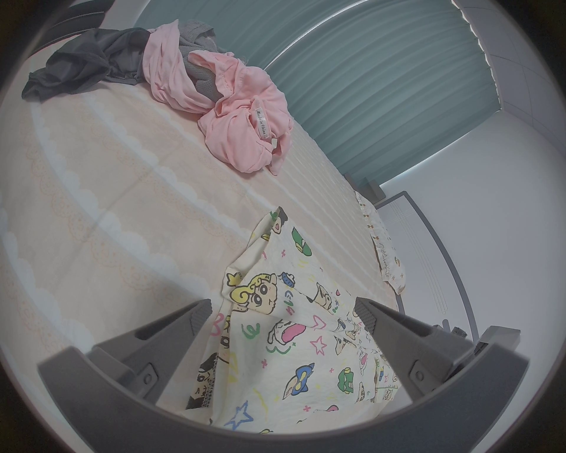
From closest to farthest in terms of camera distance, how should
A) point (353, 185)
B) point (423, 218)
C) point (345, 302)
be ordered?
point (345, 302), point (423, 218), point (353, 185)

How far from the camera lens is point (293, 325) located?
14.4cm

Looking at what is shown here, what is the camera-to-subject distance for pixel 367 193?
1540mm

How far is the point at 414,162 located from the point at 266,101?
1.91 metres

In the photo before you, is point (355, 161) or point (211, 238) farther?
point (355, 161)

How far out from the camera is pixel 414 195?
46.09 inches

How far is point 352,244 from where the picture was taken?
0.49 m

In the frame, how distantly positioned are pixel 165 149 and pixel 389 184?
1925 mm

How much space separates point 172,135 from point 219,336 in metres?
0.23

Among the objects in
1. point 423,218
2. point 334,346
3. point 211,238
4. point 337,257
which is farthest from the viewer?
point 423,218

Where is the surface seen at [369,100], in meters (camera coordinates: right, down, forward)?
(0.753, -1.090, 0.971)

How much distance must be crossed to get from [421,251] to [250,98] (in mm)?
1340

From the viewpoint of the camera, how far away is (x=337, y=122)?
3.824ft

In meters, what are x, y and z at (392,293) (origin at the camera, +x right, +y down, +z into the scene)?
(0.648, 0.393, 0.736)

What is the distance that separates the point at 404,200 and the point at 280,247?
1.61 metres

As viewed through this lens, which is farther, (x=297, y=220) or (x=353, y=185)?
(x=353, y=185)

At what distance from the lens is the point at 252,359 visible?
3.84 inches

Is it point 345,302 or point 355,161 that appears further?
point 355,161

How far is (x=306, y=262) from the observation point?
198mm

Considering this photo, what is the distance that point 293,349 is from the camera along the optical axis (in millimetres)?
131

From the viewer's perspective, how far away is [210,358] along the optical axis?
85 mm

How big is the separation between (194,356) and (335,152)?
165.1 cm

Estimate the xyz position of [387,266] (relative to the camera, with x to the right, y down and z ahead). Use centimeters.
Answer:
(54.4, 20.8, 68.1)
